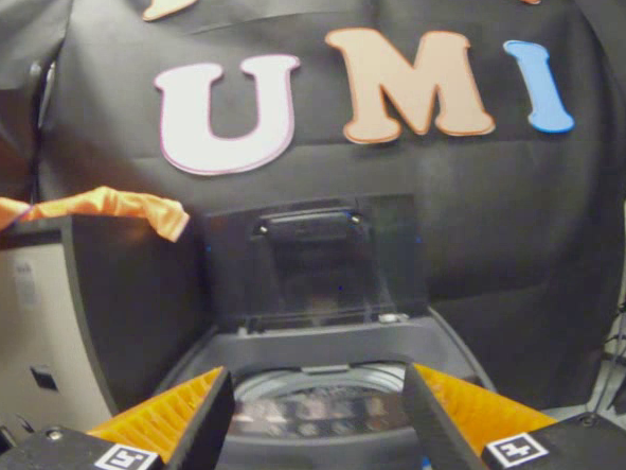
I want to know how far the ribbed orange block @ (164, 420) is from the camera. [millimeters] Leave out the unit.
96

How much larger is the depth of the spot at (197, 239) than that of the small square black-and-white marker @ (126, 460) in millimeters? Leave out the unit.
534

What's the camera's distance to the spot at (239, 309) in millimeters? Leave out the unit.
585

